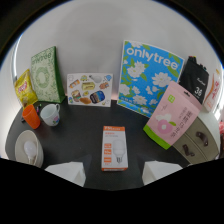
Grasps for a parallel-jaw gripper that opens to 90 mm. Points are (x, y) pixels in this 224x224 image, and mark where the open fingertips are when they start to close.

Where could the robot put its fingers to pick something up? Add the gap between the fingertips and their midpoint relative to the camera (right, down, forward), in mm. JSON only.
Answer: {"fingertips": [[98, 149], [127, 149]], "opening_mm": 82, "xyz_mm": [4, 103, 227]}

